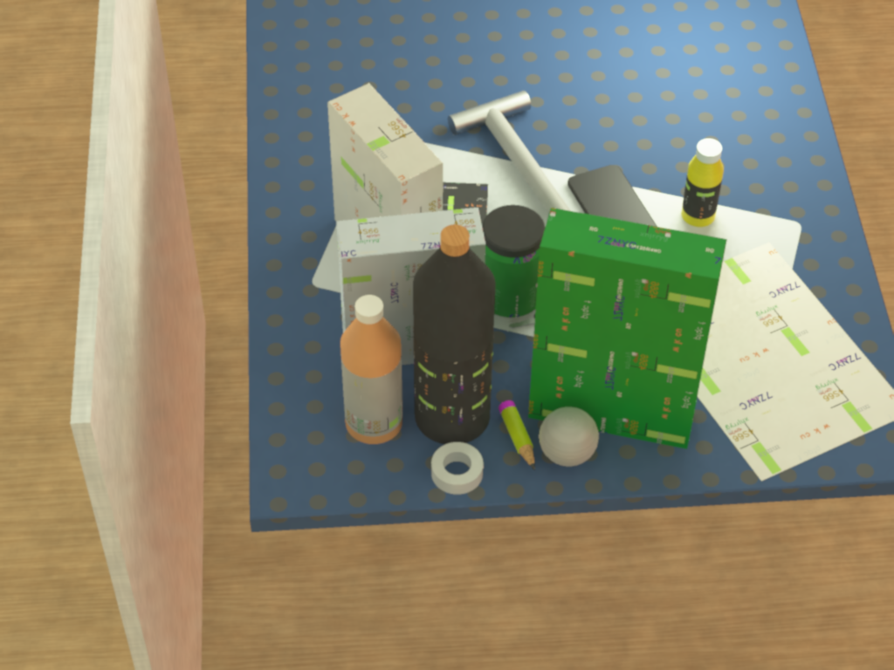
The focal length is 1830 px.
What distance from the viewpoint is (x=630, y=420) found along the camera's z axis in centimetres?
207.4

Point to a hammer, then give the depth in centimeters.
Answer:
(510, 141), 236.4 centimeters

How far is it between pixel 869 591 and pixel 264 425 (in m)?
1.317

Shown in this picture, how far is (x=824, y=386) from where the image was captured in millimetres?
2149

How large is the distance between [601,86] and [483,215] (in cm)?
31.0

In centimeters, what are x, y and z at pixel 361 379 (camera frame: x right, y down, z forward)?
(-9.4, 4.8, 200.0)

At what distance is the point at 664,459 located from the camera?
2.083 m

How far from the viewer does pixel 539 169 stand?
2.335m

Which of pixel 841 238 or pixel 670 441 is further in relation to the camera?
pixel 841 238

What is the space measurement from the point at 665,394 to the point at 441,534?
1.114 meters

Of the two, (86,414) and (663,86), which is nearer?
(86,414)

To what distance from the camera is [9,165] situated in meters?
3.606

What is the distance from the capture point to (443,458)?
6.753 feet

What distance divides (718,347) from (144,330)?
74.2 centimetres

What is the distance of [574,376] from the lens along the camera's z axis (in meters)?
2.037

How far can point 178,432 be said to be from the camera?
2.749 meters

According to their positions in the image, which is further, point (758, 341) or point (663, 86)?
point (663, 86)

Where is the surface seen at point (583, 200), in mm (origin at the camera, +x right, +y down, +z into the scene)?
(174, -171, 2323)
